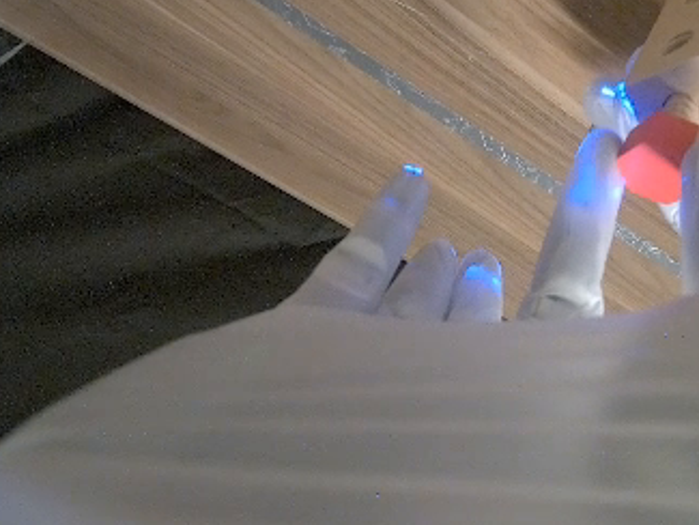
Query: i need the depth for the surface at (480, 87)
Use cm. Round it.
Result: 37 cm.
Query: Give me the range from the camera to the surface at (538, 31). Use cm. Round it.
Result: 31 cm.
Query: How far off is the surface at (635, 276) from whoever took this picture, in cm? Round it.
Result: 44 cm.
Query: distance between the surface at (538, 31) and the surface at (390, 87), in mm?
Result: 140 mm.
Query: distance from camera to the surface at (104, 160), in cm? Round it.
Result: 62 cm.
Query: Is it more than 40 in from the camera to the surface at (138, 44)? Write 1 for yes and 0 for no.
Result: 0
